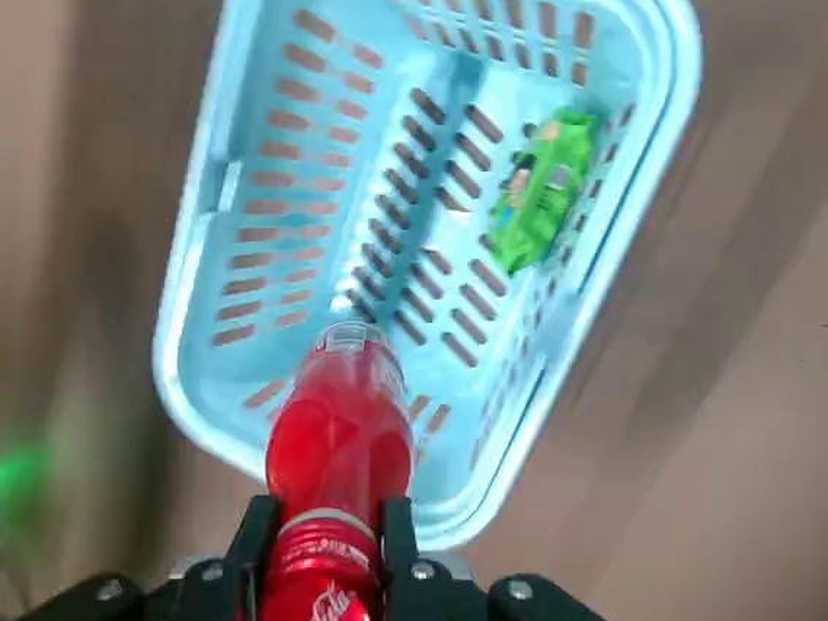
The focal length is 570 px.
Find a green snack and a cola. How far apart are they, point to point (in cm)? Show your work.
Green snack: at (544, 178), depth ~ 38.2 cm
Cola: at (335, 439), depth ~ 16.3 cm
Offset across the image ~ 18.7 cm
Depth offset = 38.2 - 16.3 = 21.9 cm
Straight-line distance = sqrt(offset across the image**2 + depth offset**2) = sqrt(18.7**2 + 21.9**2) = 28.8 cm
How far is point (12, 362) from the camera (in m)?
0.694
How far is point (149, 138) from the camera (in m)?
0.552
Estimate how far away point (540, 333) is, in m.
0.291
